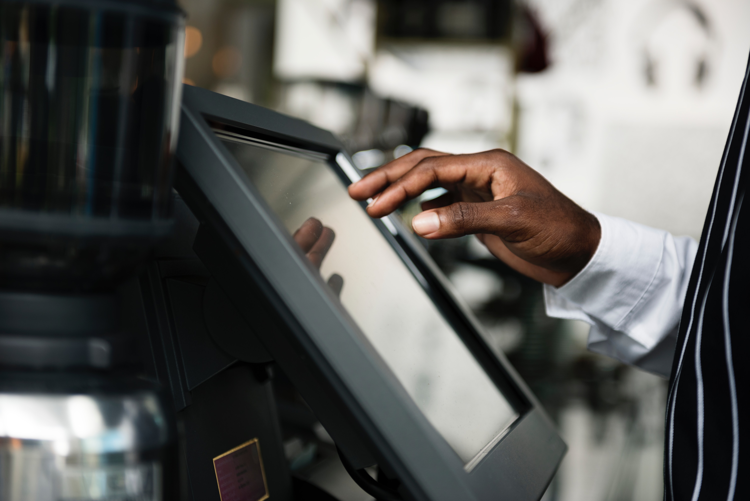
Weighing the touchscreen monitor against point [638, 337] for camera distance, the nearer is the touchscreen monitor.
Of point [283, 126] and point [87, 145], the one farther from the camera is point [283, 126].
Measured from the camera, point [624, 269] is 81.2 cm away.
